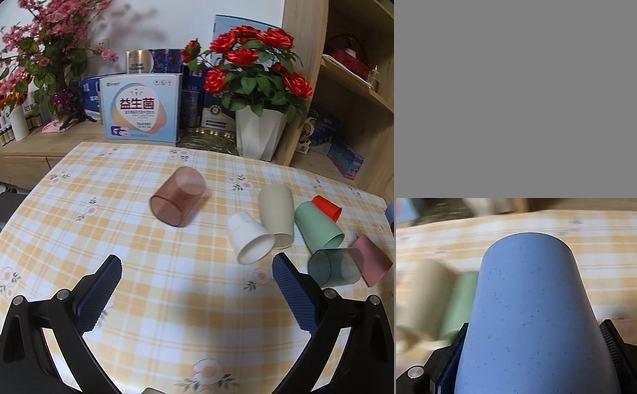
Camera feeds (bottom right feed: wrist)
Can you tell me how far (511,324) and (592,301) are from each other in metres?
0.247

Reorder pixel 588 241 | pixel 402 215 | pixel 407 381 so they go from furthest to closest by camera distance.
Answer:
pixel 402 215
pixel 588 241
pixel 407 381

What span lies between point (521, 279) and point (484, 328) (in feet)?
0.078

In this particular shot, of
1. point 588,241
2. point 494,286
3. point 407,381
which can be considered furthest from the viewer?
point 588,241

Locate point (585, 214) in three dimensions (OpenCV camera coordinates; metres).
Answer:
(0.143, -0.169, 0.433)

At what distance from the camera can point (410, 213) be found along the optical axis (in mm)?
624

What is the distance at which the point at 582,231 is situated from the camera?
40.0 cm

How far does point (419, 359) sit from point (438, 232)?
31.7 cm

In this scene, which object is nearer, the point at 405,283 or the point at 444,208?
the point at 405,283

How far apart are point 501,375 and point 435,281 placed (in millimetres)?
264

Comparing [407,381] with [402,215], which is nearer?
[407,381]

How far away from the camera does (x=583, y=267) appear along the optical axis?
1.133 ft

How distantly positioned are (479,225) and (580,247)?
23.5 cm

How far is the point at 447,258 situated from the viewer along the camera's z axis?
429 millimetres

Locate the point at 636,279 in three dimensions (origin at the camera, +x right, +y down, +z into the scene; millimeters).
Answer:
(183, -23, 308)

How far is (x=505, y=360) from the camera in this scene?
0.235 feet

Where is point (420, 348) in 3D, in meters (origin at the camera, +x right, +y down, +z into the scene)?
(-0.144, 0.080, 0.309)

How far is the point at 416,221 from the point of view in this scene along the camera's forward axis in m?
0.626

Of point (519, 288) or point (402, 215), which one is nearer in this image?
point (519, 288)

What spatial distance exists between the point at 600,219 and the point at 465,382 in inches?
16.92

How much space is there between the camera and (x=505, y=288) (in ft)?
0.290

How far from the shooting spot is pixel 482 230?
46.4 cm

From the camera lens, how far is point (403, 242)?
514 mm
